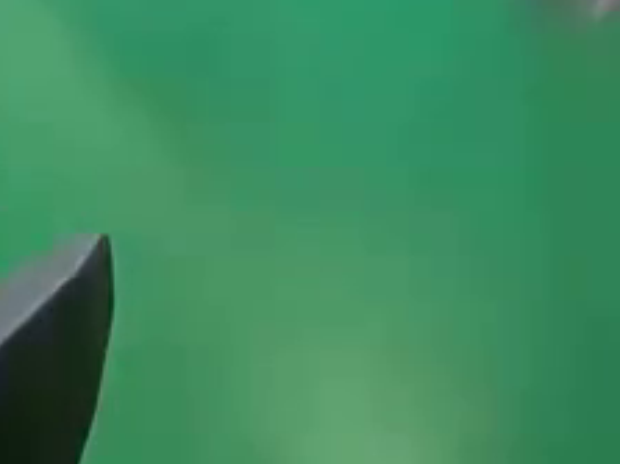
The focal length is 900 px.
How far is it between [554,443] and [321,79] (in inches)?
5.47

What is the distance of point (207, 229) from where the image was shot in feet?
1.03

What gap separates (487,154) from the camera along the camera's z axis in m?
0.28

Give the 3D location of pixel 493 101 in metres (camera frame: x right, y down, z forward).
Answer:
(0.059, -0.042, 0.288)

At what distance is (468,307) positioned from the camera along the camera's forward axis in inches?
10.89

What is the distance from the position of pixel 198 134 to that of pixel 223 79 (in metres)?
0.02

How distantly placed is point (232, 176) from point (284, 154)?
0.02 meters

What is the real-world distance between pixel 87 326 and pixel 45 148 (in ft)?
0.87

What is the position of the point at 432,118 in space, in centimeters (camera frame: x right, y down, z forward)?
(4.0, -3.8, 29.4)

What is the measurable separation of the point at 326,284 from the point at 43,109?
140 millimetres

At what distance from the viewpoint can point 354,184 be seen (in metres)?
0.30

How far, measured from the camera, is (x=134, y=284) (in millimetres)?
319

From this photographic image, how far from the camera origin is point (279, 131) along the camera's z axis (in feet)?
1.02

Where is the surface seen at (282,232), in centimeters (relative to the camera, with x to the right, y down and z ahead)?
(-0.9, -0.1, 30.4)

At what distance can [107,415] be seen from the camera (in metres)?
0.31

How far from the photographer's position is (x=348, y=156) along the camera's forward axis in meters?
0.30

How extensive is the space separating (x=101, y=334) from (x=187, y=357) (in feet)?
0.67

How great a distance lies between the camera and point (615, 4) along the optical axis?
28.0 centimetres
